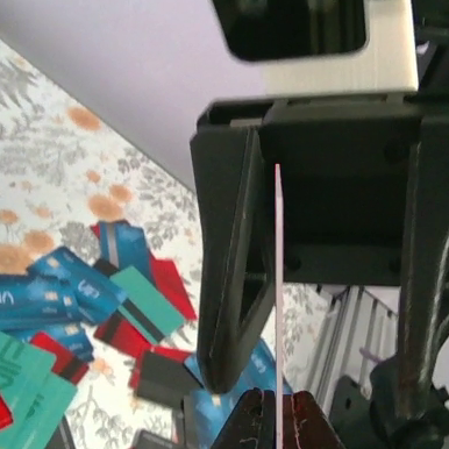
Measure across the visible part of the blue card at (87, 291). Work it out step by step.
Actual size: about 8.6 cm
Edge pixels: (45, 255), (112, 312)
Apparent size = sqrt((112 - 45)^2 + (312 - 255)^2) = 88 px
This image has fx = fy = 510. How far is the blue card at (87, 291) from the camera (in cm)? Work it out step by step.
Depth = focal length * actual size / apparent size = 510 * 8.6 / 88 = 49.8 cm
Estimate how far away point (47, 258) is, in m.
0.490
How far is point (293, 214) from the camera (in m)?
0.180
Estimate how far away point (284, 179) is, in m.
0.169
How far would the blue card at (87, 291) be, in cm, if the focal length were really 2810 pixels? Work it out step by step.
Depth = focal length * actual size / apparent size = 2810 * 8.6 / 88 = 274.6 cm
